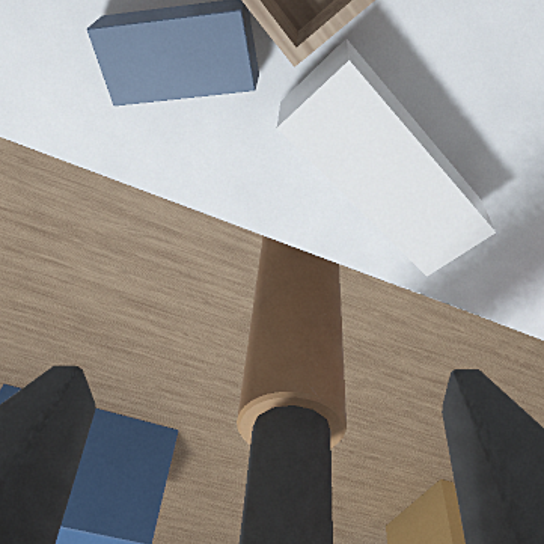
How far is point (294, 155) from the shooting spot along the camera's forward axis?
0.994 ft

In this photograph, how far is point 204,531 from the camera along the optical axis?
2.515 meters

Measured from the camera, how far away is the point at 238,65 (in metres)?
0.252

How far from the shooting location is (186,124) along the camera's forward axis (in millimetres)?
297

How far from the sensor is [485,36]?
25.7 cm

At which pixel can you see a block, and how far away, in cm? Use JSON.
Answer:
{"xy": [383, 160], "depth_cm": 26.4}

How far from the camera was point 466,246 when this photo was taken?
11.50 inches

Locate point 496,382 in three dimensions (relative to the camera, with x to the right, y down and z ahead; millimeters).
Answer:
(755, 370, 1737)

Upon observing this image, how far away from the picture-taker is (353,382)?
1.782 m

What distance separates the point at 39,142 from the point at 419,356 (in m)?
1.541

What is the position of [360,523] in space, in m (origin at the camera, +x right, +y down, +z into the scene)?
(0.411, 1.160, 2.392)

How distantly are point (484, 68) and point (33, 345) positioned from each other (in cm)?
177.0

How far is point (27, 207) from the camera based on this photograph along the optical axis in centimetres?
143.5
